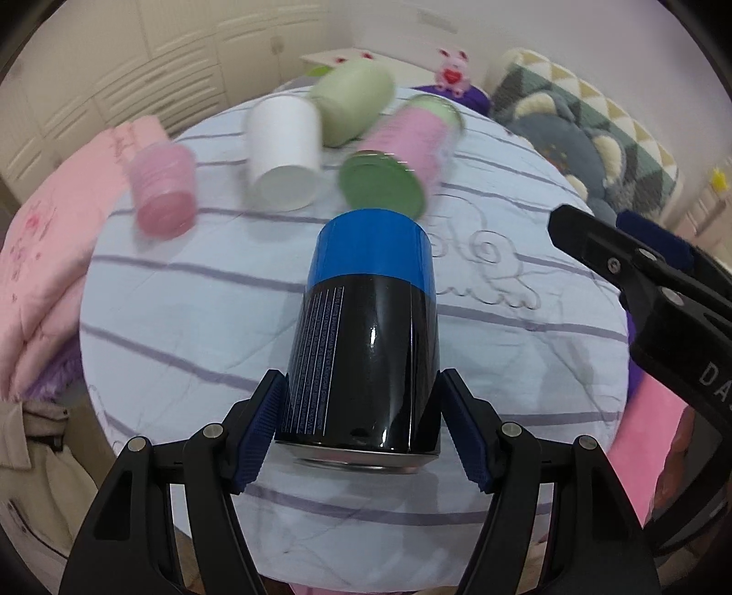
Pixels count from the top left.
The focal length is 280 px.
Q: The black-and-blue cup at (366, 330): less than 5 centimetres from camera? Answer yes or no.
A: No
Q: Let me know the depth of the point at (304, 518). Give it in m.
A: Approximately 0.113 metres.
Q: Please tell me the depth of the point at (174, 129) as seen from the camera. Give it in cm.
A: It's 122.6 centimetres away.
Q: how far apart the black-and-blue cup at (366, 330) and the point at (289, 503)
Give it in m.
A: Estimated: 0.105 metres.
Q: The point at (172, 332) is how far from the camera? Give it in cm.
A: Roughly 15.9 centimetres from the viewpoint.
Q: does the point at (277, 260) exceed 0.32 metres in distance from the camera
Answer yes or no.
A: No
